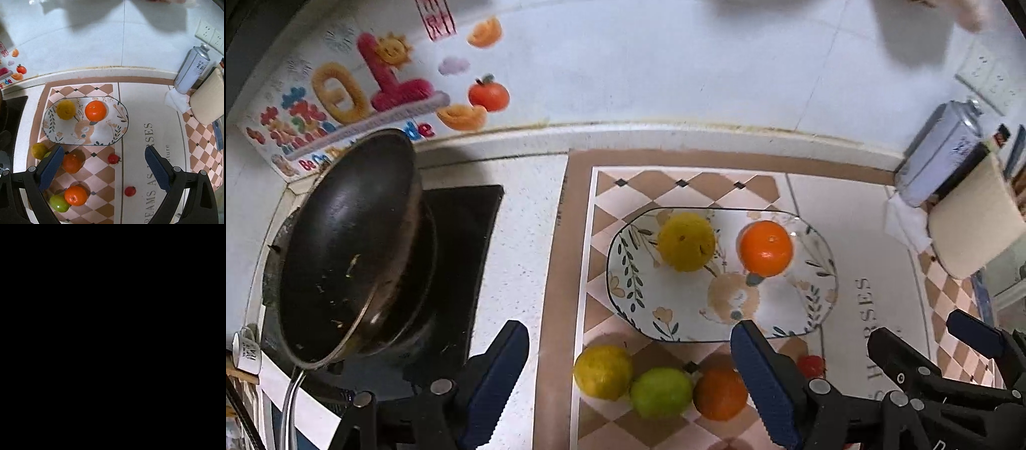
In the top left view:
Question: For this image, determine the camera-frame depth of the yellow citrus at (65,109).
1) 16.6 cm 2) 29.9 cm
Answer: 2)

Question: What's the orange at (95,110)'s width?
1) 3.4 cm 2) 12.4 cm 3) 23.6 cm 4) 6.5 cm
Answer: 4)

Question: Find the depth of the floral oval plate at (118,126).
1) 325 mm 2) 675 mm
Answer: 1)

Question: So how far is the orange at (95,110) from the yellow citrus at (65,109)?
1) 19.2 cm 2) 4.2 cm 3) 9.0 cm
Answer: 3)

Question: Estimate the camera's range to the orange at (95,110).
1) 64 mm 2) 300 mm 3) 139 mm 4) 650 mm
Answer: 2)

